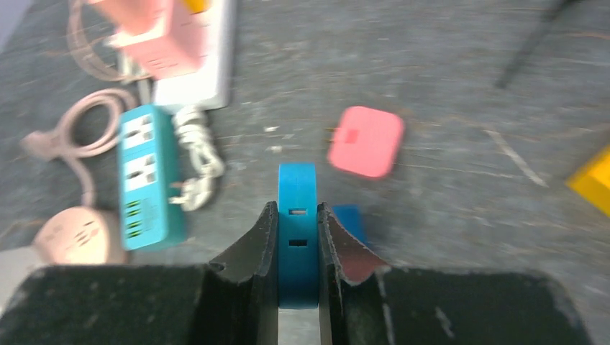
Query: In a depth map from this camera where larger values mean farther, would the flat blue plug at (297, 230) have a smaller value than the pink plug at (365, 141)?
Result: Yes.
Query: Which of the flat blue plug at (297, 230) or the pink plug at (365, 141) could a straight wire from the camera reach only using the longer length?
Result: The pink plug.
